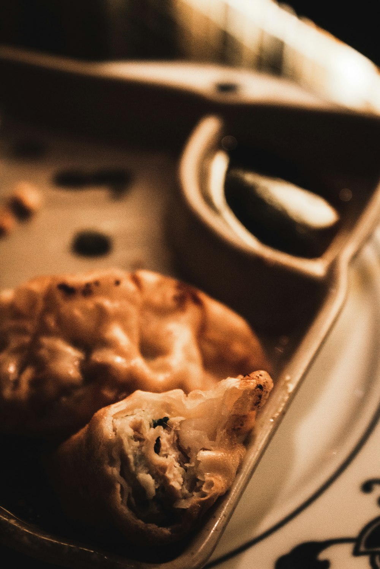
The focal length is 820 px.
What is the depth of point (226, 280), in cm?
25.5
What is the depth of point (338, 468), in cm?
21.3
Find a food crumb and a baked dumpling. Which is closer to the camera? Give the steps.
Food crumb: at (24, 200), depth ≈ 29.5 cm
Baked dumpling: at (158, 458), depth ≈ 18.4 cm
Compare the depths: 18.4 < 29.5
Answer: baked dumpling
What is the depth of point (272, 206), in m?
0.268
